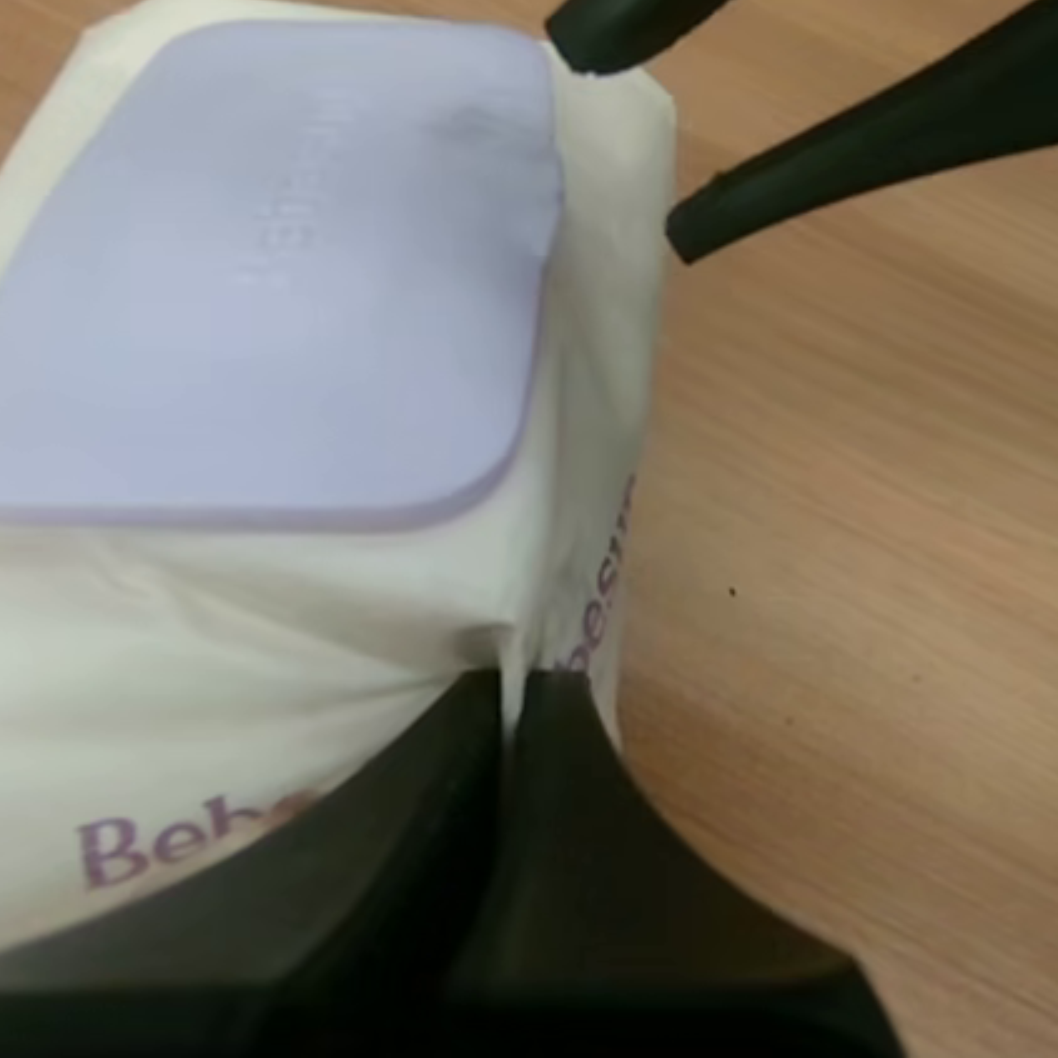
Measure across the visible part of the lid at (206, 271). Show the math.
True size ≈ 7.2 cm
Edges: (8, 266), (542, 280)
Size in pixels = √((542 - 8)² + (280 - 266)²) = 534 px
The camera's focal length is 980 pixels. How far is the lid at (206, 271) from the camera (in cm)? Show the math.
Depth = focal length × true size / size in pixels = 980 × 7.2 / 534 = 13.2 cm
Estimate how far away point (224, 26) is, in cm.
17.6
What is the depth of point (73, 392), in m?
0.114
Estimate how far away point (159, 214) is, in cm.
13.5
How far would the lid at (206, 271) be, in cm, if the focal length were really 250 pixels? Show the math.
Depth = focal length × true size / size in pixels = 250 × 7.2 / 534 = 3.4 cm
